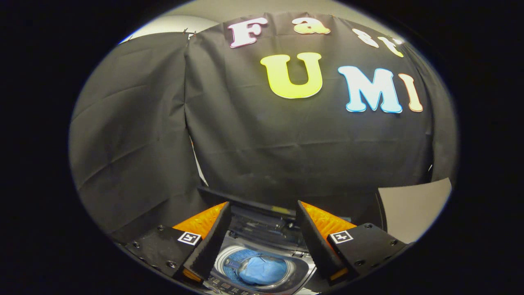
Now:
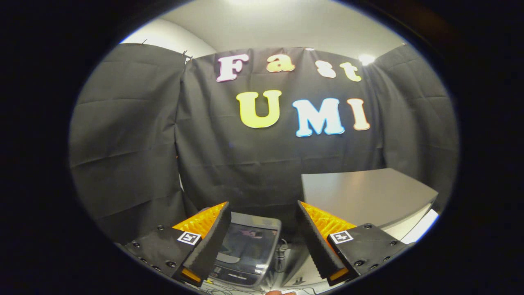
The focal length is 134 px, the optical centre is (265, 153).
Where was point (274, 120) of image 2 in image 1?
[317, 89]
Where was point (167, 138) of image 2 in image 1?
[176, 124]
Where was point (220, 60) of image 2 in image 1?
[231, 26]
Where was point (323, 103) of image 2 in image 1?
[375, 73]
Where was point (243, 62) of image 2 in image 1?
[261, 25]
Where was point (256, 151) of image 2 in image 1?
[294, 130]
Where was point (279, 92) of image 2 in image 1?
[318, 55]
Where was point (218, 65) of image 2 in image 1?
[230, 32]
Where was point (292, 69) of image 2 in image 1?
[327, 32]
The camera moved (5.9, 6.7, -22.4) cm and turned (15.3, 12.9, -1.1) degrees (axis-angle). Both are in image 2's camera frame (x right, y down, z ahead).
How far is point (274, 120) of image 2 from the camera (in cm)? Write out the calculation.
Match in image 1: (317, 89)
Lens distortion: too large to triangulate
Depth ~ 93.4 cm
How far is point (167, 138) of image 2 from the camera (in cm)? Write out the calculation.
Match in image 1: (176, 124)
Lens distortion: too large to triangulate
Depth ~ 72.8 cm
